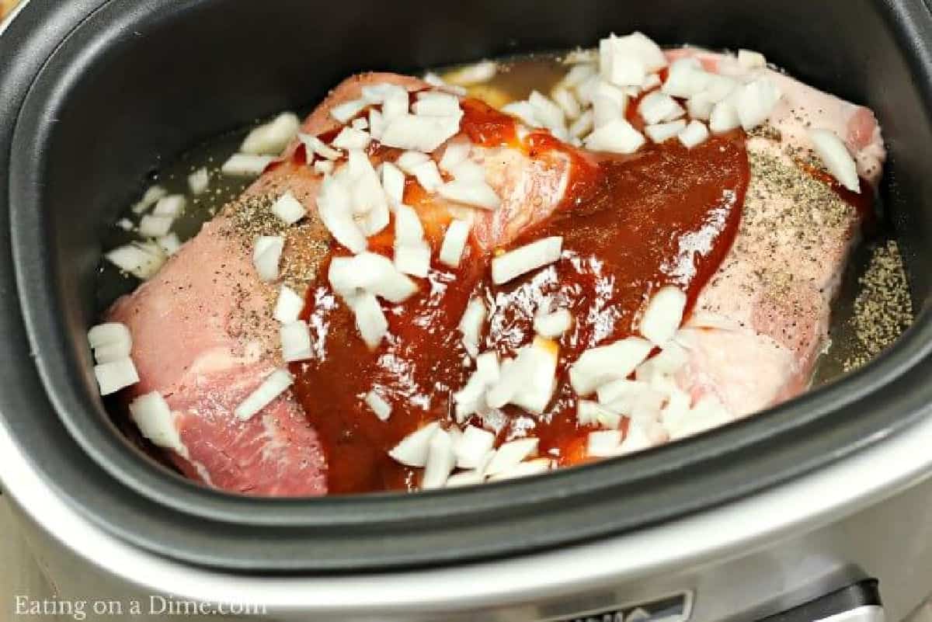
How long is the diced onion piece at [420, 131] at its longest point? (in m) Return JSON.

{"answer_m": 0.025}

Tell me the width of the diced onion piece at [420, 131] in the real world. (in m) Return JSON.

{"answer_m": 0.012}

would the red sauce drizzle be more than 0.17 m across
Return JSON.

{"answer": false}

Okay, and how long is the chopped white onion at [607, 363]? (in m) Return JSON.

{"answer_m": 0.027}

